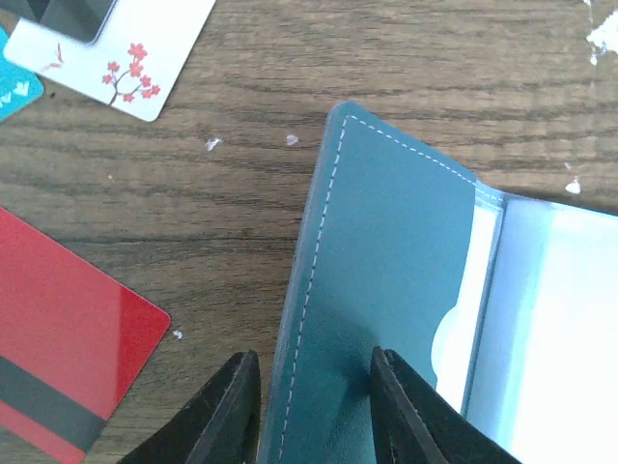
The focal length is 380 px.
If the camera were rotated 180 degrees about its viewing axis, would the red VIP card @ (80, 335) appear to the left of the gripper?
no
If someone wants to set a spoon beside the red VIP card @ (80, 335) on the side opposite the gripper, which side, right or left, in the camera's view should they use?
left
